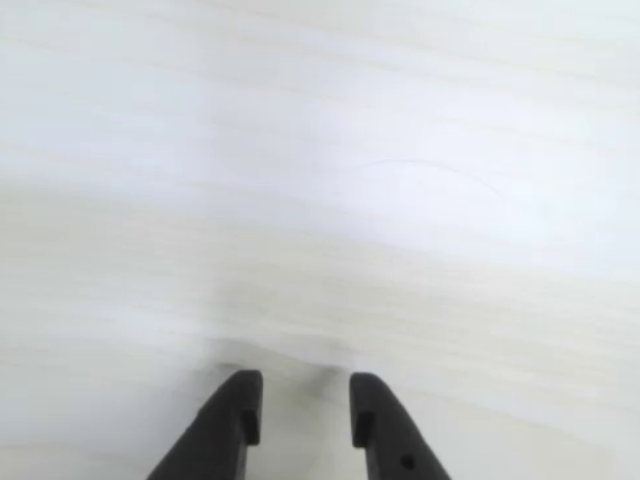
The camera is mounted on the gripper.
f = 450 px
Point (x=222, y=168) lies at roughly 126 millimetres from the camera.
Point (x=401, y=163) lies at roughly 134 millimetres from the camera.
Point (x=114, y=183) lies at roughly 122 millimetres from the camera.
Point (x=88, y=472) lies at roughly 119 millimetres from the camera.
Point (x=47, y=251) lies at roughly 119 millimetres from the camera.
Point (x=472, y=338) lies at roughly 136 millimetres from the camera.
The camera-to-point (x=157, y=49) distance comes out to 124 millimetres.
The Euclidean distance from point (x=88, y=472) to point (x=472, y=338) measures 115 millimetres.
